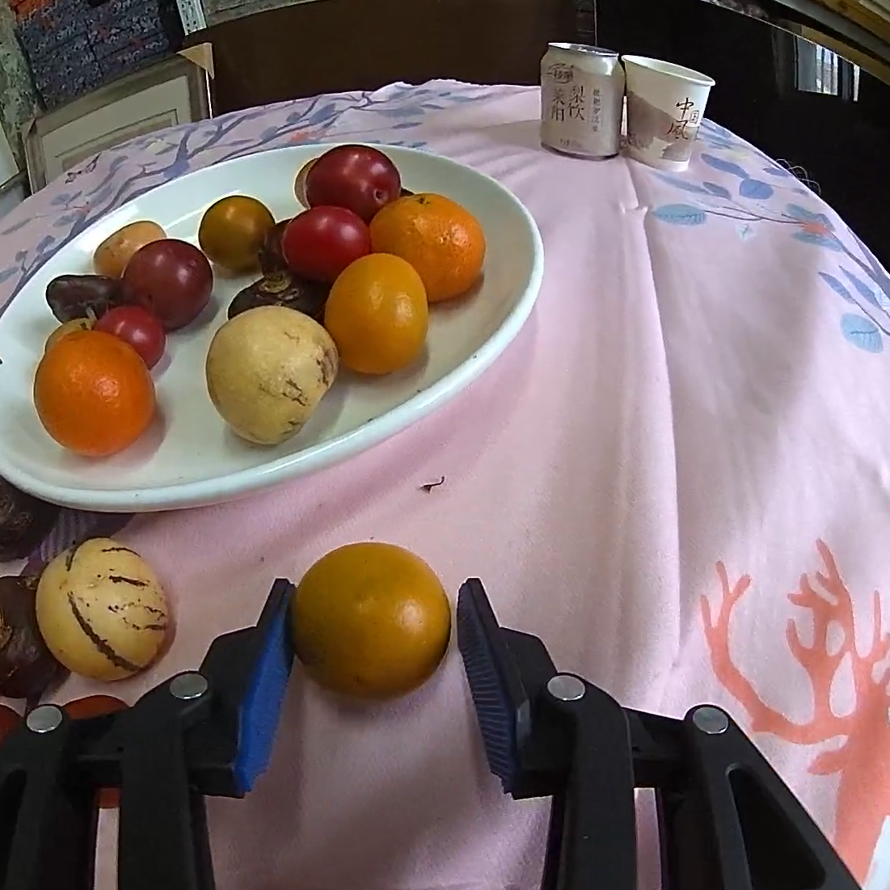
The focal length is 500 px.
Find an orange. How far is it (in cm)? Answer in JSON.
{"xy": [369, 608], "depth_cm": 10.2}
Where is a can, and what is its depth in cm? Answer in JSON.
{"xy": [580, 82], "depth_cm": 25.4}
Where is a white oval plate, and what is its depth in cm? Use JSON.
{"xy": [190, 461], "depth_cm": 15.8}
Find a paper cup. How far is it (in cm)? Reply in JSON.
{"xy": [666, 93], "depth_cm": 23.2}
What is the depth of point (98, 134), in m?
0.94
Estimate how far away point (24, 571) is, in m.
0.15
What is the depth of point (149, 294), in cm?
18.1
